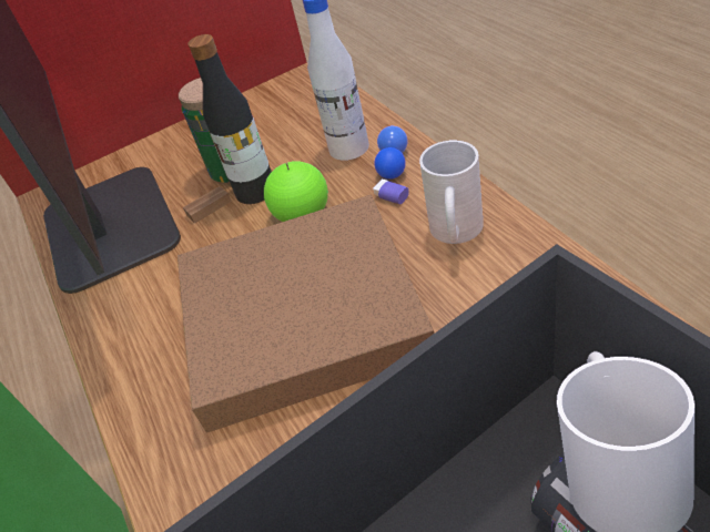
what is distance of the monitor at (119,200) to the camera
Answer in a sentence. Its depth is about 1.000m.
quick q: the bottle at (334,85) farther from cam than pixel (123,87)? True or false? false
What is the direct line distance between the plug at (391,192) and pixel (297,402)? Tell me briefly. Straight line: 0.318m.
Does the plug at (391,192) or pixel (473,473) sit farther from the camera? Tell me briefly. Looks like the plug at (391,192).
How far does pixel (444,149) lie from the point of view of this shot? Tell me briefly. Approximately 0.798m.
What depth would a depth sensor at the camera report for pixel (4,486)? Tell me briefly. Looks like 1.010m.
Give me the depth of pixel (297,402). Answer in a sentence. It's 0.699m away.
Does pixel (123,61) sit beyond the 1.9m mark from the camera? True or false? false
